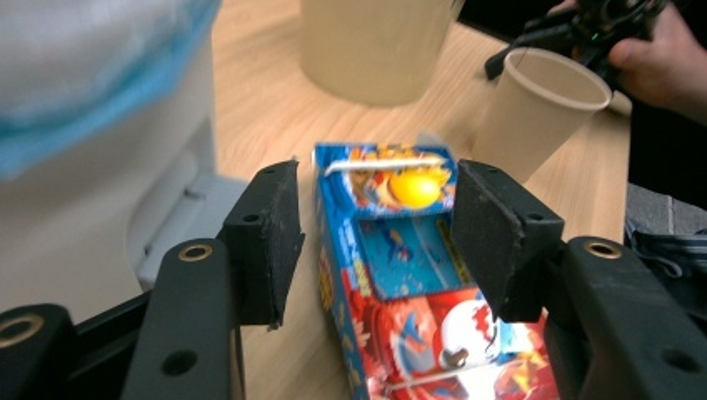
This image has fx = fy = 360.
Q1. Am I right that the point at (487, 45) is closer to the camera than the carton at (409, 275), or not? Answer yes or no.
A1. No

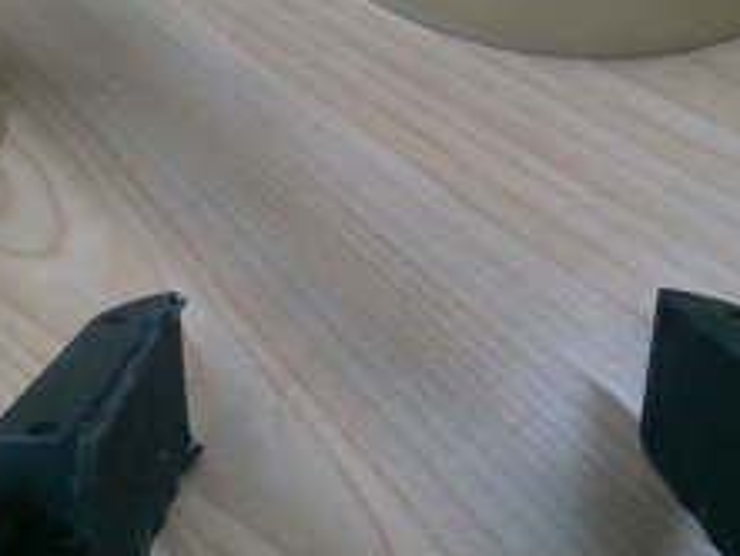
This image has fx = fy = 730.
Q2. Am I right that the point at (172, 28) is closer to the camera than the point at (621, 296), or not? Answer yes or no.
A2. No

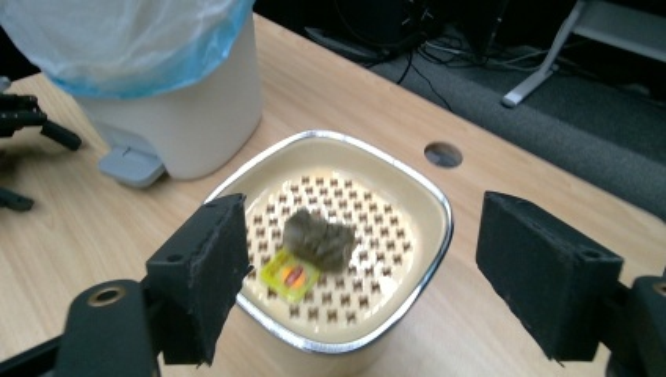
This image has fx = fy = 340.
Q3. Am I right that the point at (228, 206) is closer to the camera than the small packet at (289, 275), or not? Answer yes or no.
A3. Yes

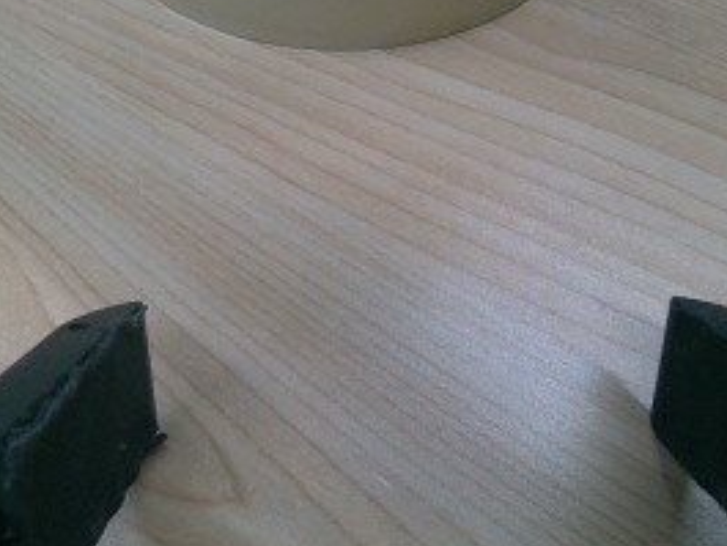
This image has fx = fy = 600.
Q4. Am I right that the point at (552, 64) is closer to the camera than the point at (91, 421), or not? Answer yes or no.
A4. No

